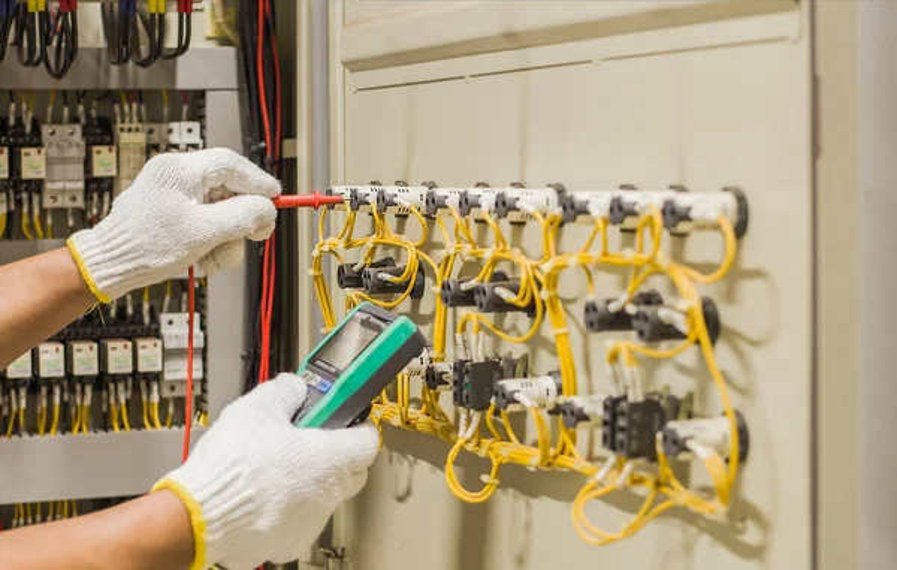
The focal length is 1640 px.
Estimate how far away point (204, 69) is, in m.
1.795
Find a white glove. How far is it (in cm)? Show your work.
Pixel: (177, 222)
Edges: (78, 268), (272, 177)
Size in the image = sqrt((272 - 78)**2 + (268 - 177)**2) = 214 px
True size ~ 17.3 cm
Distance = focal length * true size / size in the image = 1640 * 17.3 / 214 = 132.6 cm
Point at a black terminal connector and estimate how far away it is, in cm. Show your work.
Pixel: (669, 331)
Edges: (633, 325), (719, 320)
Size in the image = sqrt((719 - 633)**2 + (325 - 320)**2) = 86 px
True size ~ 5.8 cm
Distance = focal length * true size / size in the image = 1640 * 5.8 / 86 = 110.6 cm
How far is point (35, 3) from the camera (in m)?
1.737
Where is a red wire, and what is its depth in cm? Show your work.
Pixel: (189, 362)
Edges: (186, 461), (192, 265)
Size in the image = sqrt((192 - 186)**2 + (461 - 265)**2) = 196 px
True size ~ 17.2 cm
Distance = focal length * true size / size in the image = 1640 * 17.2 / 196 = 143.9 cm
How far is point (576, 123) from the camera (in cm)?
120.7
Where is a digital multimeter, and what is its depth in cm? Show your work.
Pixel: (356, 365)
Edges: (299, 427), (401, 316)
Size in the image = sqrt((401 - 299)**2 + (427 - 316)**2) = 151 px
True size ~ 11.0 cm
Distance = focal length * true size / size in the image = 1640 * 11.0 / 151 = 119.5 cm
